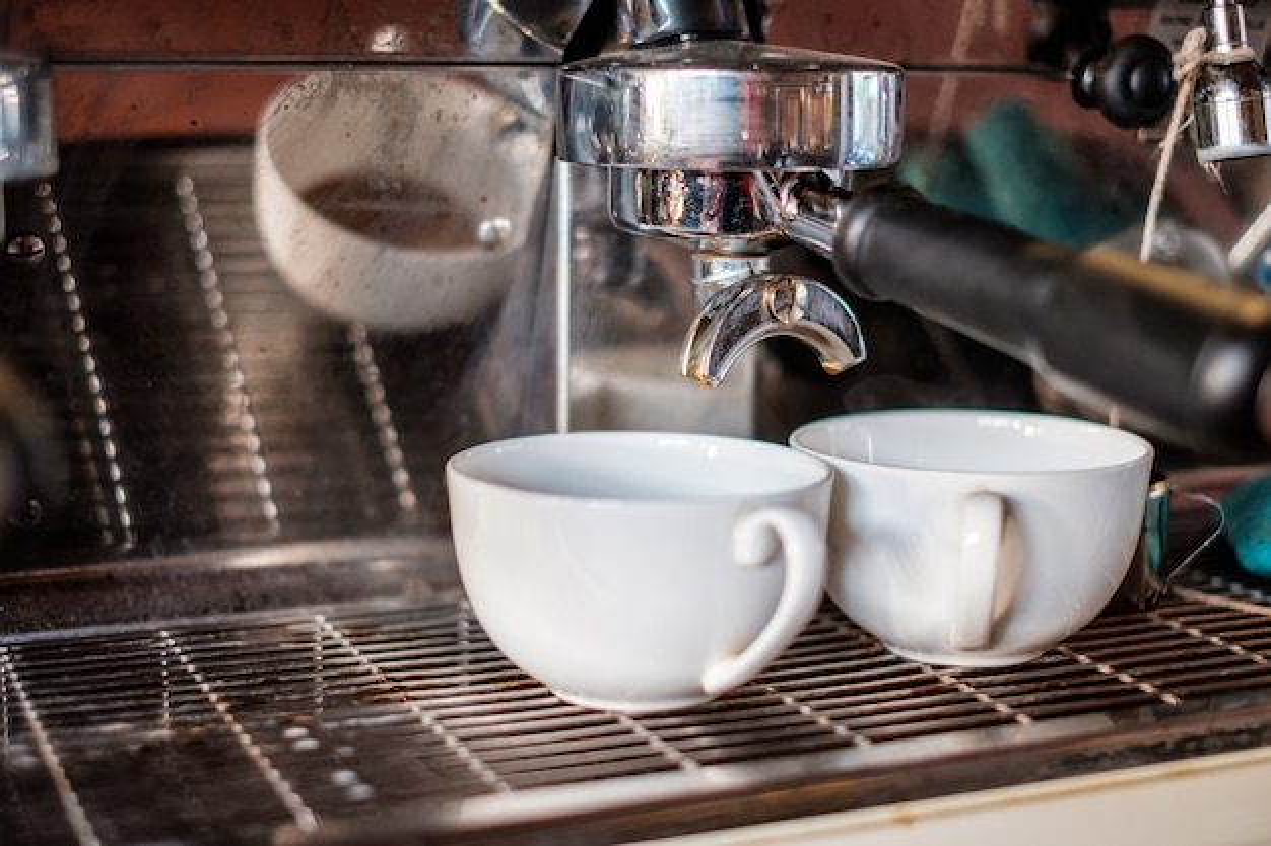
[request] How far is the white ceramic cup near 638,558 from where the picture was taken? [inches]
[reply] 25.2 in
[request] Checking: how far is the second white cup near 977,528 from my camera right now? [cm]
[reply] 68.0 cm
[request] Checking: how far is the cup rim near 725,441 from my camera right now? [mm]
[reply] 712 mm
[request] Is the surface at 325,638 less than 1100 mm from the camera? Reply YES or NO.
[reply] YES
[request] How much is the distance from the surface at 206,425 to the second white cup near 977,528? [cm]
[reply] 22.6 cm
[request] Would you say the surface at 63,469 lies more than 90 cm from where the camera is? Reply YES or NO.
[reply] NO
